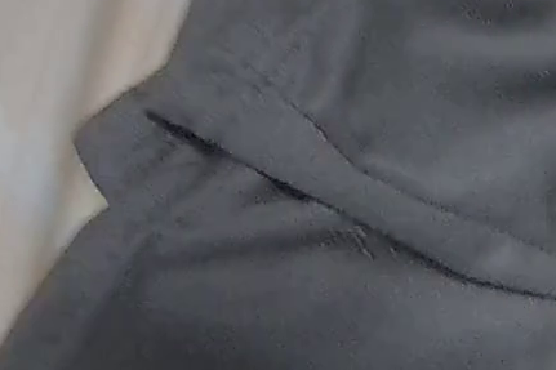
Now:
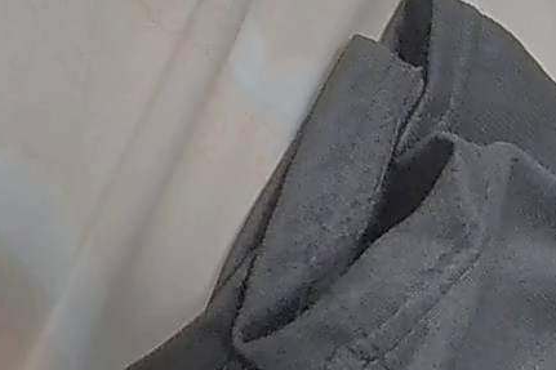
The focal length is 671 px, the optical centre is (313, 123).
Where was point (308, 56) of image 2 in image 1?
out of view
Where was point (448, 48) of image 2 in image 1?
out of view
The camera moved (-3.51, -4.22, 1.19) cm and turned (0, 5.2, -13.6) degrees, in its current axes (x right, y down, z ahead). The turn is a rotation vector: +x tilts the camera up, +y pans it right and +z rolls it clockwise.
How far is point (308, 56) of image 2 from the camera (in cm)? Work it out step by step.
Match in image 1: out of view, so can't triangulate
Estimated depth ~ 16.5 cm
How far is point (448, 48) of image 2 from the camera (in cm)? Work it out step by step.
Match in image 1: out of view, so can't triangulate
Estimated depth ~ 17.1 cm
